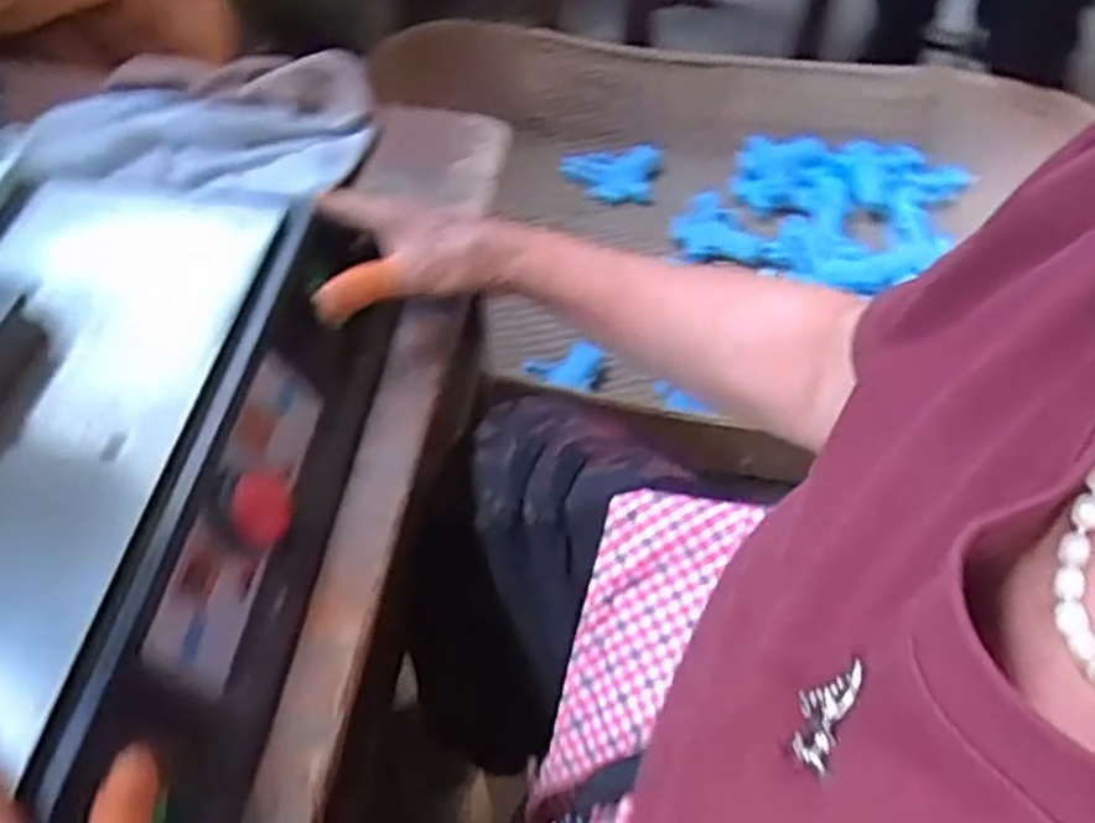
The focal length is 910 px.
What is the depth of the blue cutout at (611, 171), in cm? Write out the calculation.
Endpoints: (561, 171), (661, 169)
Actual size: about 15.5 cm
Size in the image = sqrt((661 - 561)^2 + (171 - 169)^2) = 100 px
Depth = focal length * actual size / size in the image = 910 * 15.5 / 100 = 141.1 cm
